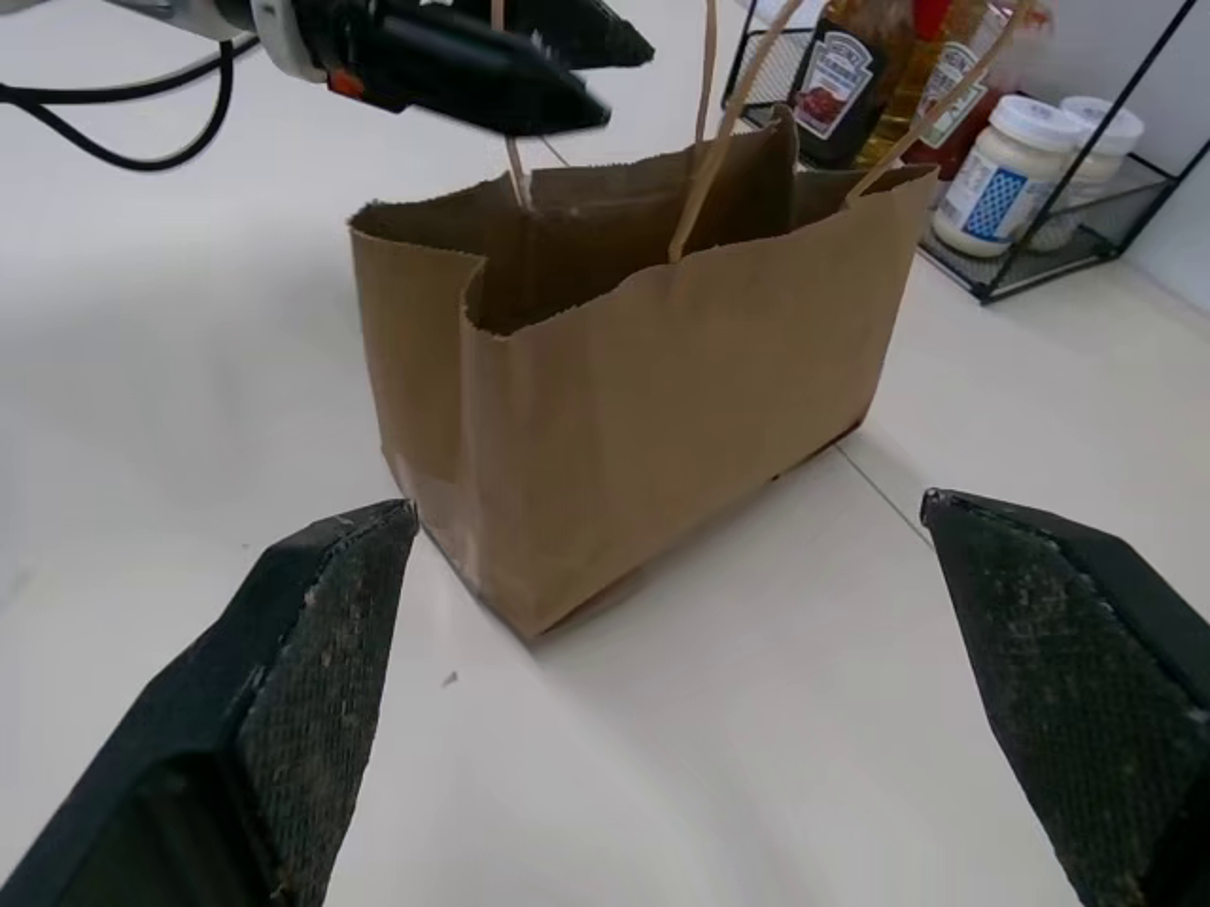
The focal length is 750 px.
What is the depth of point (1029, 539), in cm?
7.9
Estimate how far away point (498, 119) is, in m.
0.24
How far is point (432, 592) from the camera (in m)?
0.29
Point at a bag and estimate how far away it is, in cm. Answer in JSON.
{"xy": [587, 395], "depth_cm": 22.8}
